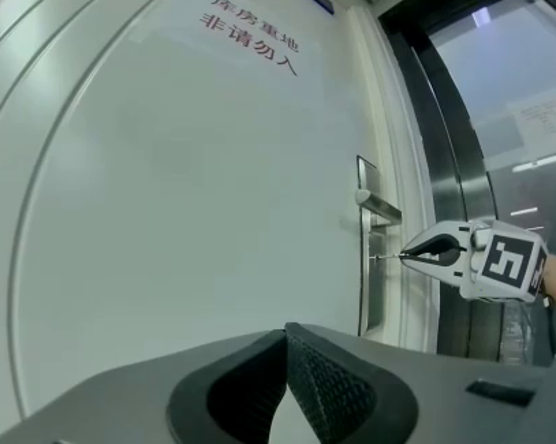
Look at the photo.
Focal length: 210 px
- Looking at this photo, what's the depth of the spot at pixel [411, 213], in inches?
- I'd estimate 16.0 inches.
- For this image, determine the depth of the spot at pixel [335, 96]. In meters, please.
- About 0.392 meters.
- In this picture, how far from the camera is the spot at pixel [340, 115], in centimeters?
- Around 38.6 centimeters.
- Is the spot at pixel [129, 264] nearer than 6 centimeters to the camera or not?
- No
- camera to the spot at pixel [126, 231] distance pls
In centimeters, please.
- 16.1 centimeters.
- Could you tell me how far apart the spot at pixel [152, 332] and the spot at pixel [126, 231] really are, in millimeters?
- Around 94 millimeters.
